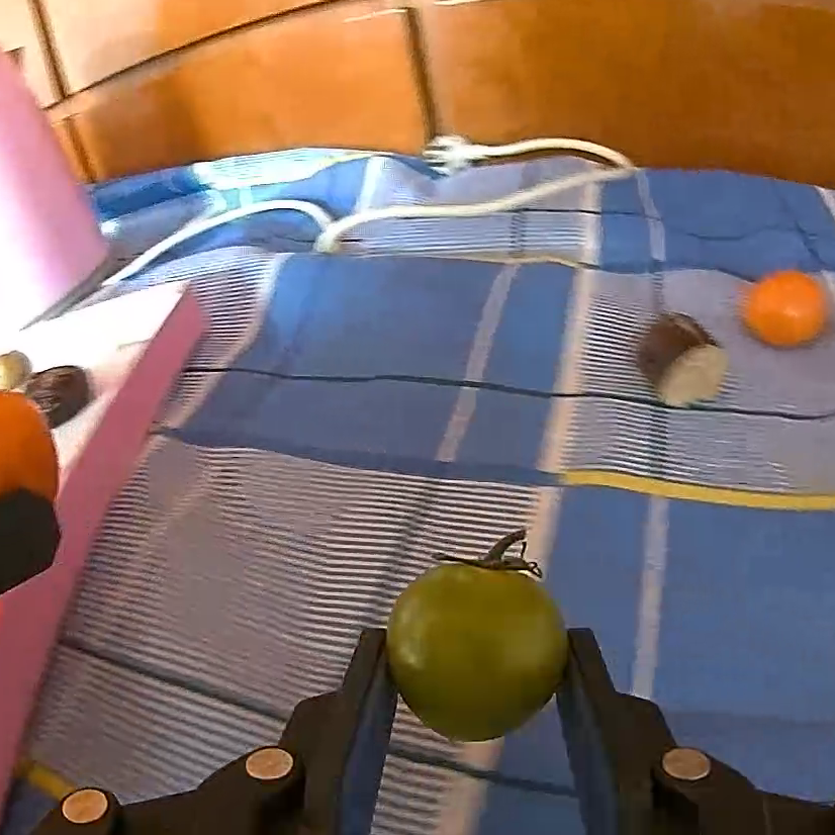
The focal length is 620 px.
Query: Suppose the arm on whichever side of the frame is closer handles the small orange fruit at (782, 309). Is that the right-side arm?
Result: yes
Query: If the small orange fruit at (782, 309) and the green fruit at (474, 633) were both pushed rightward across the camera's view, which of the green fruit at (474, 633) or the small orange fruit at (782, 309) would be in the lead?
Result: the small orange fruit
Query: To stretch a string straight from the camera to one object, which needs the longer string, the small orange fruit at (782, 309) or the green fruit at (474, 633)?
Result: the small orange fruit
Query: To get the small orange fruit at (782, 309) sharp after focusing on the green fruit at (474, 633), would the focus have to move farther out?
Result: yes
